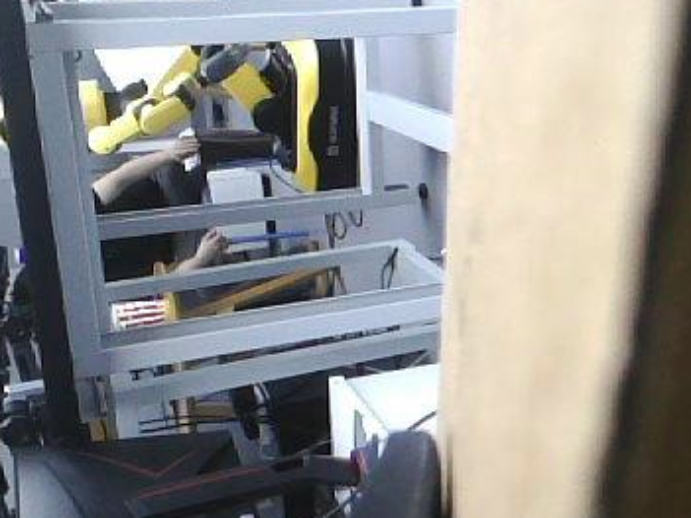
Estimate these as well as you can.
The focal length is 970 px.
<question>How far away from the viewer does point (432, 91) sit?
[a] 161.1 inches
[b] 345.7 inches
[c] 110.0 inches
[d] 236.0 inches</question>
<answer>[c]</answer>
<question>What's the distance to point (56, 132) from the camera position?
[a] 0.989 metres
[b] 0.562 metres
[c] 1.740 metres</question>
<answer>[c]</answer>
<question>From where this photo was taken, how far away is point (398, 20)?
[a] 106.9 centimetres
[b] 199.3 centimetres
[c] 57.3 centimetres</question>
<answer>[b]</answer>
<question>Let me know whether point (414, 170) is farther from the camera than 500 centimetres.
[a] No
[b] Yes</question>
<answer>[a]</answer>
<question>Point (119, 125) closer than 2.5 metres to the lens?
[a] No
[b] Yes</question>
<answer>[a]</answer>
